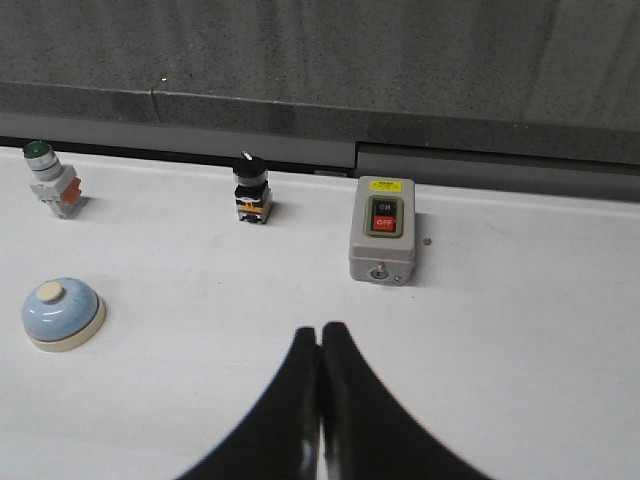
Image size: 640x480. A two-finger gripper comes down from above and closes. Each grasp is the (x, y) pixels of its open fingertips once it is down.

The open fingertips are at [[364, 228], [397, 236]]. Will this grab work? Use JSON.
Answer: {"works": false, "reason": "too_narrow"}

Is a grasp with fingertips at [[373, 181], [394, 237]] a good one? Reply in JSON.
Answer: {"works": false, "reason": "finger_hits_object"}

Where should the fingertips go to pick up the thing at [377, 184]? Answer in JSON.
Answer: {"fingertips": [[341, 229], [422, 235]]}

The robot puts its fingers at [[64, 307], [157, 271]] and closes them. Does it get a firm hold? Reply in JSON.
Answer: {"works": false, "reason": "finger_hits_object"}

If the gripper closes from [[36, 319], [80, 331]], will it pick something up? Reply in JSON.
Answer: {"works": false, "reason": "too_narrow"}

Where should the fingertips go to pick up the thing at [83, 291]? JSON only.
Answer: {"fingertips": [[16, 345], [111, 293]]}

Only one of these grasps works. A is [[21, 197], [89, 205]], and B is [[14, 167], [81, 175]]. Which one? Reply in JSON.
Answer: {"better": "B", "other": "misses"}

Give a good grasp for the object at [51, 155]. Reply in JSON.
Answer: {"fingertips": [[23, 181], [75, 164]]}

